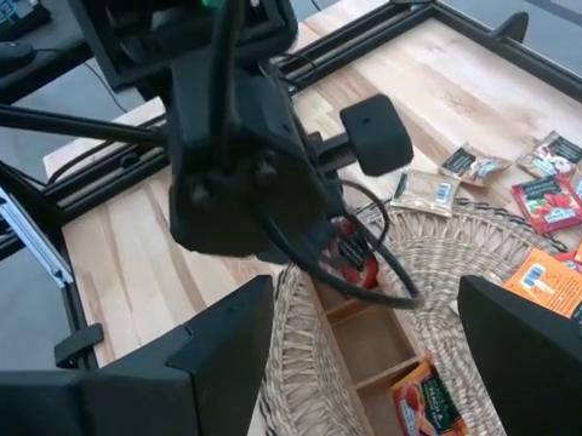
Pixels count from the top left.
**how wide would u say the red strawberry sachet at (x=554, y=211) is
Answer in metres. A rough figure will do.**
0.07 m

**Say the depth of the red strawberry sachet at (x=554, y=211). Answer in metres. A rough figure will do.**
0.46 m

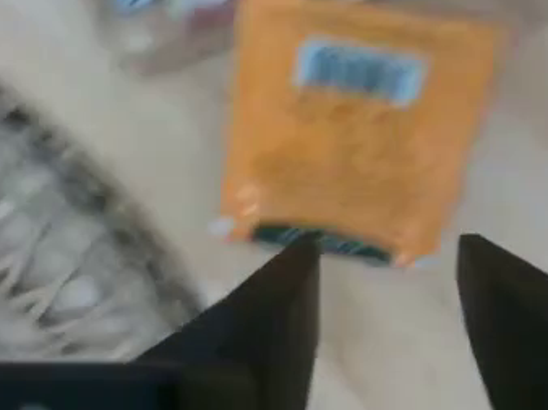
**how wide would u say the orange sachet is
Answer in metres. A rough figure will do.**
0.07 m

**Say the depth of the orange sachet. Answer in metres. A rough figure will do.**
0.14 m

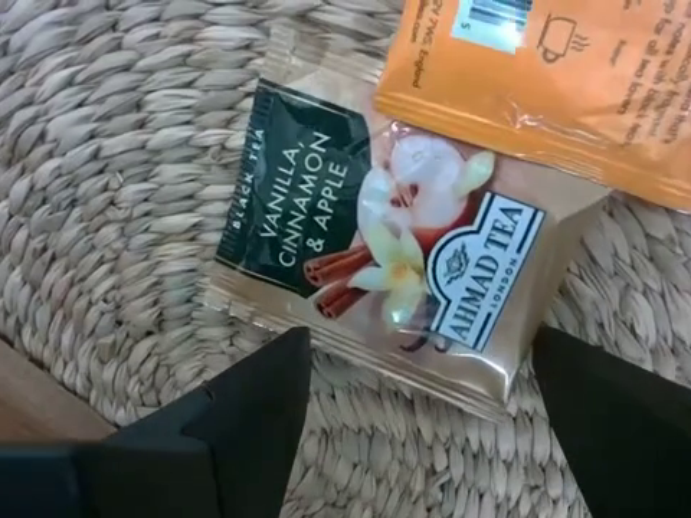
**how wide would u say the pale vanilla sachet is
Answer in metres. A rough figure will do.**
0.07 m

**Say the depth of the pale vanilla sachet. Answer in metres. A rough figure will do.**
0.10 m

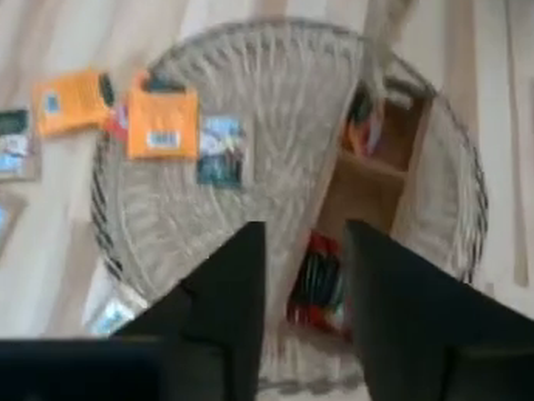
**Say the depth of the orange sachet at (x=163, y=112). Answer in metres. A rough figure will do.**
0.49 m

